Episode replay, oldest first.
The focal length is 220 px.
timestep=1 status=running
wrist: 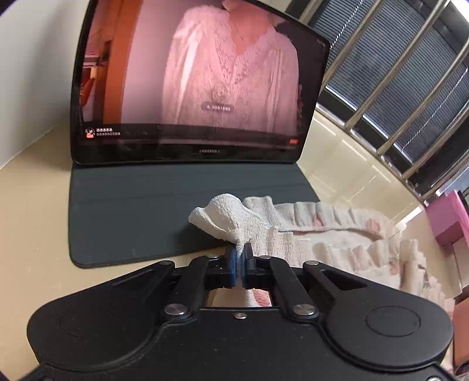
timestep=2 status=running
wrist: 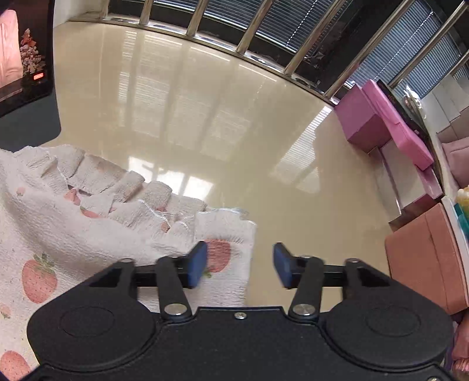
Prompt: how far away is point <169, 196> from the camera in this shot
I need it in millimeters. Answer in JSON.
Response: {"value_mm": 189}

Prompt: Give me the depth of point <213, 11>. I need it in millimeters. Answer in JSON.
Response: {"value_mm": 360}

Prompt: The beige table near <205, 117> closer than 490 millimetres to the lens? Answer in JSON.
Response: {"value": true}

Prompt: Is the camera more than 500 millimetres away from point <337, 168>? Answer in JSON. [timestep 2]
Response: {"value": false}

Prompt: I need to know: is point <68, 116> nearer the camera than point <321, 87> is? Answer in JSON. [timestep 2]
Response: {"value": true}

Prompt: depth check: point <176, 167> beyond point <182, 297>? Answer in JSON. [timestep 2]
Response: {"value": true}

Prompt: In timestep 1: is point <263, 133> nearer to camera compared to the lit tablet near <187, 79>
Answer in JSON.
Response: {"value": false}

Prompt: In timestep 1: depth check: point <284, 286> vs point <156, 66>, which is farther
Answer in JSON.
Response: {"value": "point <156, 66>"}

